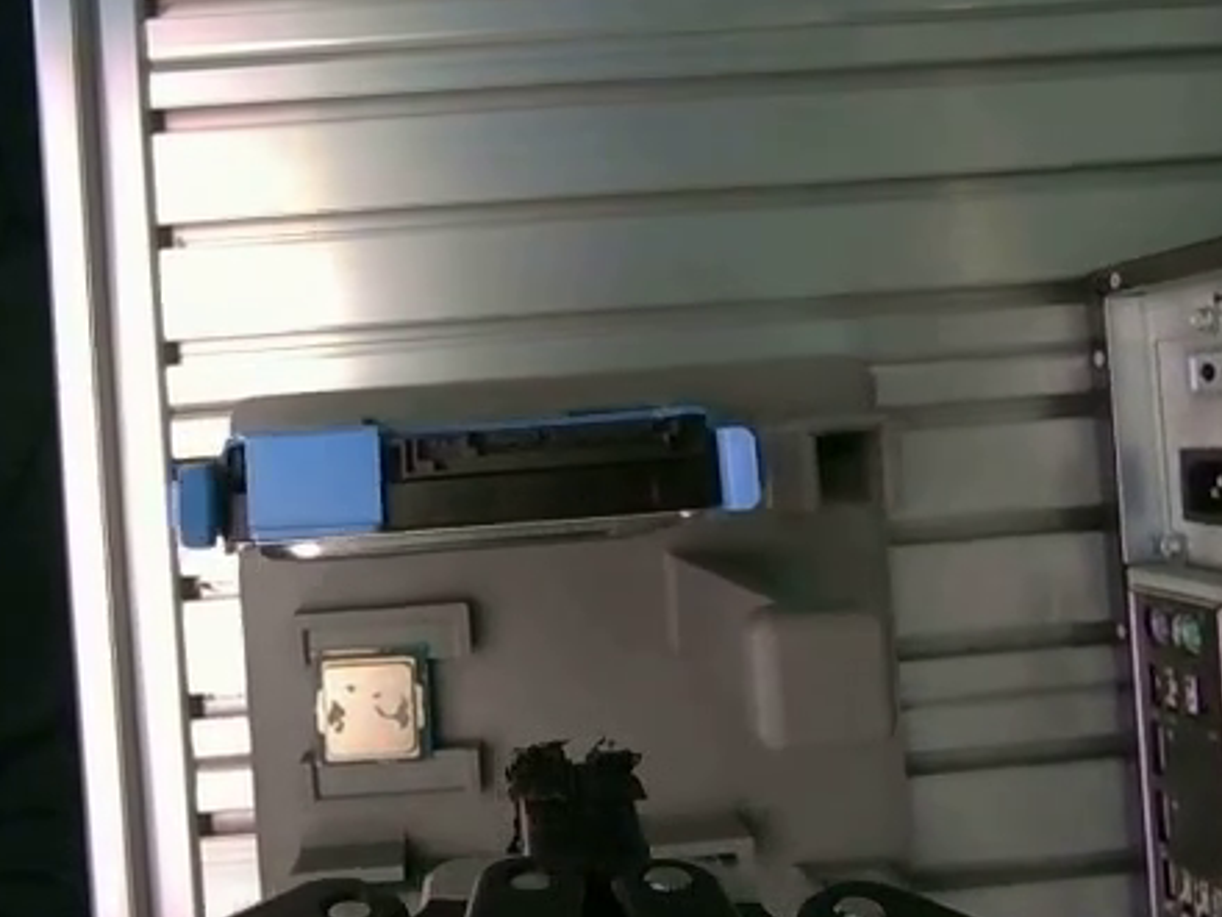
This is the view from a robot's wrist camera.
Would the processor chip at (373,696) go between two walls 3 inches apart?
Yes
